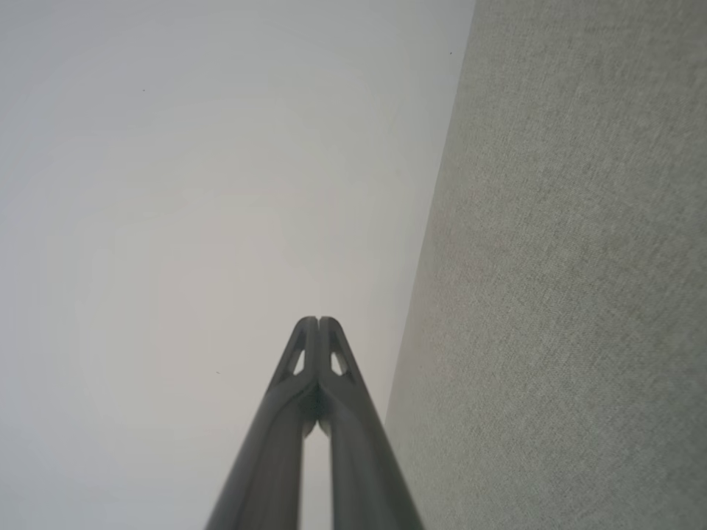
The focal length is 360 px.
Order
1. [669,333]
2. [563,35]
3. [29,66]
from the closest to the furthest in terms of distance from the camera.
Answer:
[669,333], [563,35], [29,66]

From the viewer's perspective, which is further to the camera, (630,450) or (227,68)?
(227,68)

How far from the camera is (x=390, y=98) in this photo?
51.2 centimetres

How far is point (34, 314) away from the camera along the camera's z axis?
0.523 metres

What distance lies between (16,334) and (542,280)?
0.734 m

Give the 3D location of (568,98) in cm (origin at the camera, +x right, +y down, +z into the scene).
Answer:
(10.3, -8.1, 18.5)

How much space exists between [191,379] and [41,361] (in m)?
0.252

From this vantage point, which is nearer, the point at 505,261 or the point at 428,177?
the point at 505,261

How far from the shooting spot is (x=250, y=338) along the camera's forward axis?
2.015ft

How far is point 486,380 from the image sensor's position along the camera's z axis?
25.3 cm

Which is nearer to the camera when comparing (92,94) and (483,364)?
(483,364)

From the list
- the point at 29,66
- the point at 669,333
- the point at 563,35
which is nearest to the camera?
the point at 669,333

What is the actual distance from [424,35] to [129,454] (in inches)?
35.09

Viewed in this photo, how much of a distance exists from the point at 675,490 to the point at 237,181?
50.8 centimetres

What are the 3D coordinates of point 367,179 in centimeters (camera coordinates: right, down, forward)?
(1.9, -12.5, 54.5)

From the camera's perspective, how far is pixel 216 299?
1.885 feet

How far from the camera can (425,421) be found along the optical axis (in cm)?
37.7

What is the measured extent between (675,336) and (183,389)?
689 millimetres

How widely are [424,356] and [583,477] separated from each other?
0.674ft

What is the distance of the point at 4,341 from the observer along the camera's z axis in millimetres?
536

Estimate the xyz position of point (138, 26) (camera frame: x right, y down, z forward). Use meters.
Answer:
(-0.256, -0.286, 0.404)

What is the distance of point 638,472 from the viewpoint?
14.5cm

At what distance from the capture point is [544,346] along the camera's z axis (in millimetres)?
198
